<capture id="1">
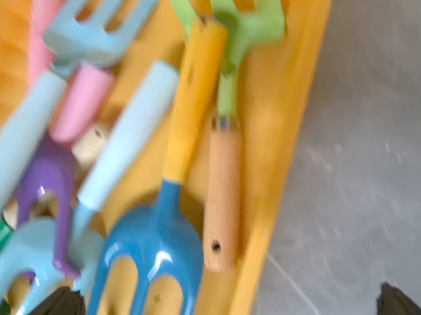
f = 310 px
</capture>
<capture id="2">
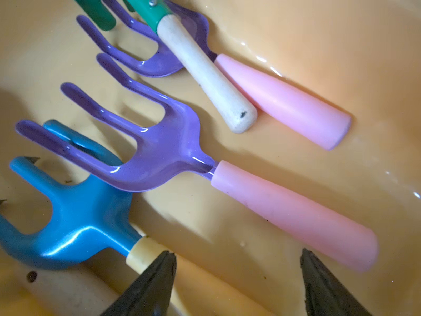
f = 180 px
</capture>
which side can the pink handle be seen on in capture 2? Right.
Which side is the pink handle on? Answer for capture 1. Left.
